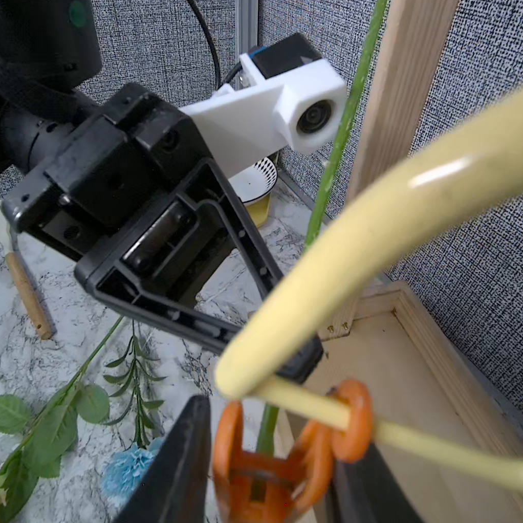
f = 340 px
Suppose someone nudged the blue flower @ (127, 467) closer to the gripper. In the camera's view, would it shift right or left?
right
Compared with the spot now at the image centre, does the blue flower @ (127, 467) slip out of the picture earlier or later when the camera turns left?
later
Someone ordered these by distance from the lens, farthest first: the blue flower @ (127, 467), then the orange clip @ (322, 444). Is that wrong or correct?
correct
